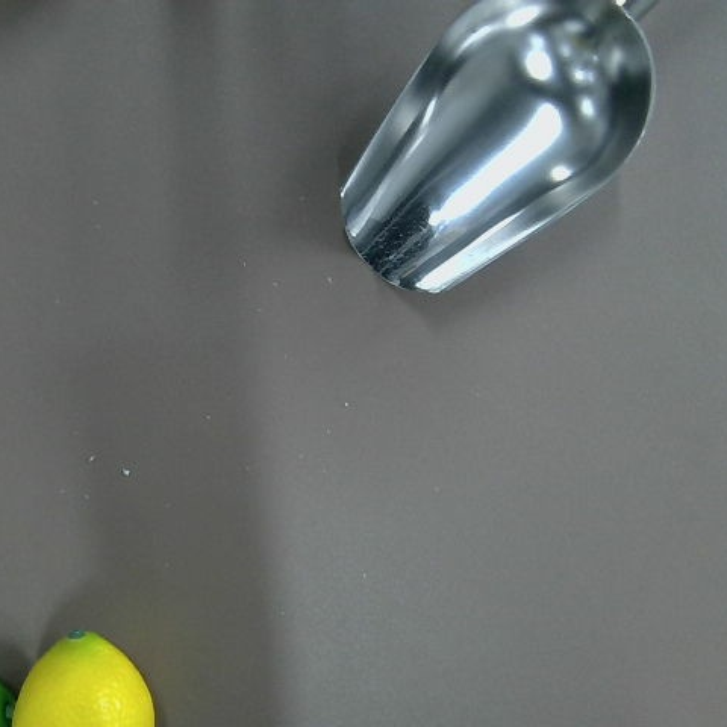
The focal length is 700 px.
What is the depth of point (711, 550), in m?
0.342
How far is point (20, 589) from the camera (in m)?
0.372
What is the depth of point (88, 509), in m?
0.367
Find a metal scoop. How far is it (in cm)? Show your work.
Pixel: (524, 109)
Opposite edges: (421, 65), (590, 193)
Apparent span = √((590 − 421)² + (193 − 65)²) = 212 px
Real span ≈ 9.5 cm
Depth = focal length × real span ÷ apparent span = 700 × 9.5 ÷ 212 = 31.4 cm
